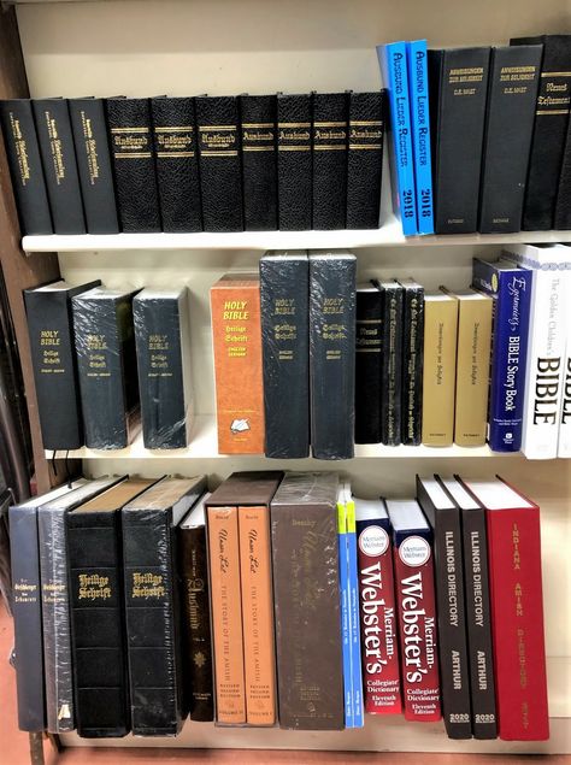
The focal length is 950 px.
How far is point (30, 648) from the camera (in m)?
1.144
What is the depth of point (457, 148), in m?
1.029
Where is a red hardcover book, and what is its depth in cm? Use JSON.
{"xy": [514, 610], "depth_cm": 112.8}
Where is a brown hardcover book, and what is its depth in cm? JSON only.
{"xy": [307, 600], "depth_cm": 112.4}
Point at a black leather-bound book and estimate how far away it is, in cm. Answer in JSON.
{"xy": [156, 604], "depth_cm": 112.5}
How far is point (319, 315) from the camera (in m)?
1.070
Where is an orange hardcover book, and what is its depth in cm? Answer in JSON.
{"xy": [258, 615], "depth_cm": 113.8}
